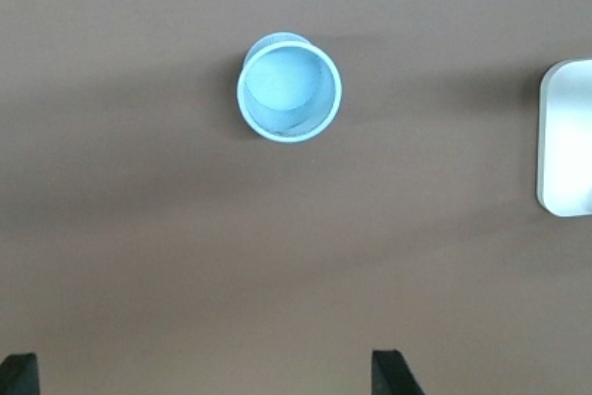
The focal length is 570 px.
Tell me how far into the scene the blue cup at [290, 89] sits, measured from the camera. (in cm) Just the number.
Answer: 58
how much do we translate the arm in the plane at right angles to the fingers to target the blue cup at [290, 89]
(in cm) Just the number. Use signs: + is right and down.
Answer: (6, -8)
